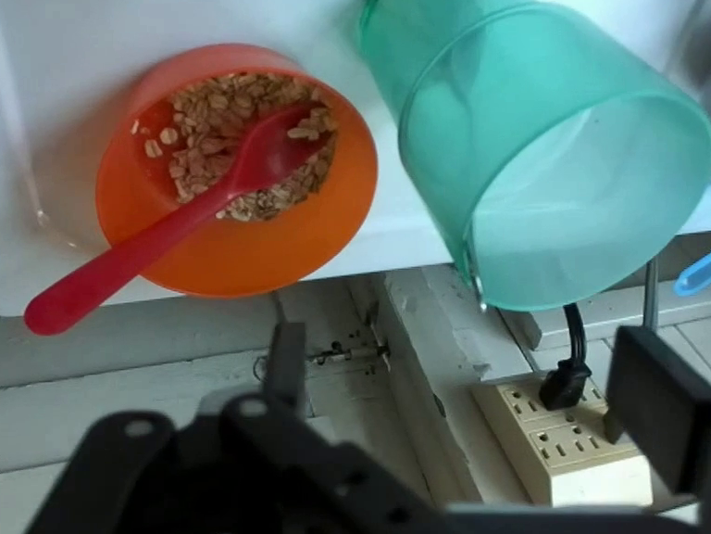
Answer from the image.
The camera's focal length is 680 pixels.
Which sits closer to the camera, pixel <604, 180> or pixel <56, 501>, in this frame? pixel <56, 501>
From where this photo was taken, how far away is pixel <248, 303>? 66.7 cm
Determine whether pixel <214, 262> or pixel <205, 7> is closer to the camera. pixel <205, 7>
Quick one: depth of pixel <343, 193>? 31.9 cm
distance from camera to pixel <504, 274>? 24.0 cm
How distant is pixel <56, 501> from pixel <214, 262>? 23.7 cm
